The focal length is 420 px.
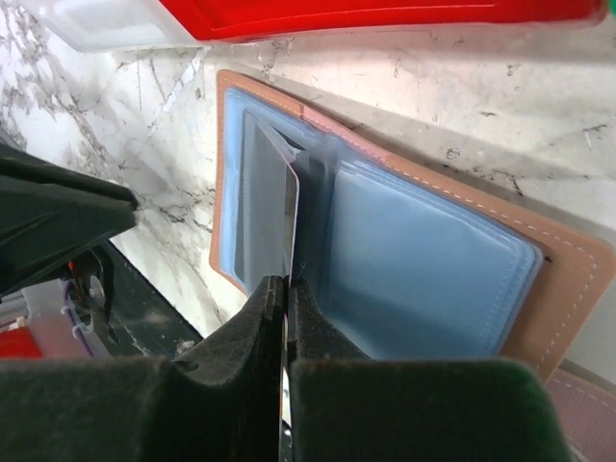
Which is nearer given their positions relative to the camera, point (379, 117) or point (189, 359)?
point (189, 359)

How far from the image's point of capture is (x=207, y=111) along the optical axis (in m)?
0.205

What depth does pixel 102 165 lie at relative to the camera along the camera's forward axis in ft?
1.038

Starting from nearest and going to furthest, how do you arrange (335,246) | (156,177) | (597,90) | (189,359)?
(189,359), (597,90), (335,246), (156,177)

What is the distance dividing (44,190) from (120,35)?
7.9 centimetres

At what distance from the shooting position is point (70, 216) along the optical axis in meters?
0.201

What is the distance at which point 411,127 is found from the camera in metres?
0.131

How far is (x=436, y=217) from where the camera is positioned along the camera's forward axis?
11.1cm

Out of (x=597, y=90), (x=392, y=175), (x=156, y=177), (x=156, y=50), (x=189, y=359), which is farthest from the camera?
(x=156, y=177)

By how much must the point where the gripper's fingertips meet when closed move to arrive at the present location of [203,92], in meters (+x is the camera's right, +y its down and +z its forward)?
(-0.044, -0.088, 0.055)

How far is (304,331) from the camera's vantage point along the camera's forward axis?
9.2 cm

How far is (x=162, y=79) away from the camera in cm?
22.9

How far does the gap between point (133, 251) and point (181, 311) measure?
70 mm

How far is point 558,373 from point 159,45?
183mm

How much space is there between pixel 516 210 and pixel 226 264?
0.144 m

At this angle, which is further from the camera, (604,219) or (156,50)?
(156,50)

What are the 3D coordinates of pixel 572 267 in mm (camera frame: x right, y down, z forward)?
(63, 9, 99)

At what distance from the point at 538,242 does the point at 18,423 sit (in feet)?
0.348

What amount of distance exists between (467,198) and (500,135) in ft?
0.065

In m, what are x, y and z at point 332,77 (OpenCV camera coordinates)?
(0.009, -0.055, 0.148)

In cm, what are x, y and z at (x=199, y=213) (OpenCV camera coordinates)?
(-6.0, -1.0, 23.2)

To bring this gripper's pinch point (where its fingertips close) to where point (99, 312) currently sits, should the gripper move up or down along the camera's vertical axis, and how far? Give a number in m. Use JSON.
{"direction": "down", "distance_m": 0.057}

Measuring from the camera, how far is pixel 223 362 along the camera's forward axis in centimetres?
7.4

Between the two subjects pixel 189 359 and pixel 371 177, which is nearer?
pixel 189 359

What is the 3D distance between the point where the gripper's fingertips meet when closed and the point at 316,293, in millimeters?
11

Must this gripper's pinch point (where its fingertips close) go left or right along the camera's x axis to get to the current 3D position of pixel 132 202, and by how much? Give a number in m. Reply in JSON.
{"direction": "left", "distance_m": 0.085}

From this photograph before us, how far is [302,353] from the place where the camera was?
0.261 ft
